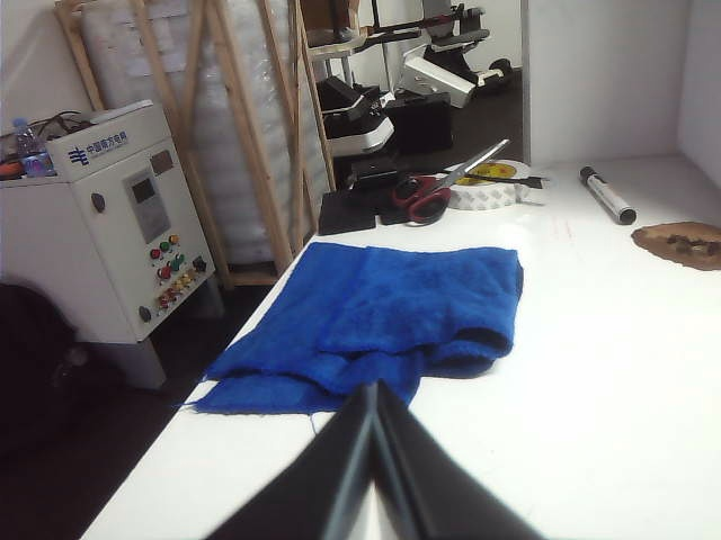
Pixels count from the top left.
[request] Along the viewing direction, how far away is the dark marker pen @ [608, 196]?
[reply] About 0.554 m.
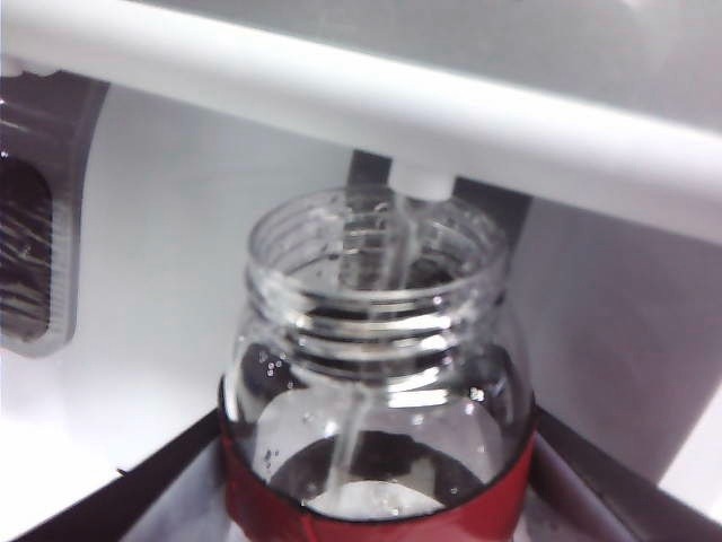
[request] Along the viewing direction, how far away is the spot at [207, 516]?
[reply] About 0.088 m.
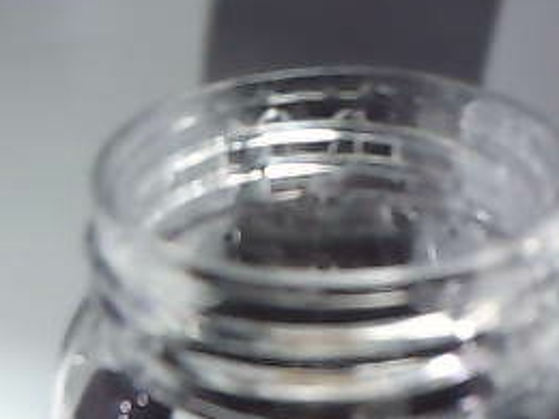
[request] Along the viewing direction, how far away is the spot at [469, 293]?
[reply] About 0.088 m.
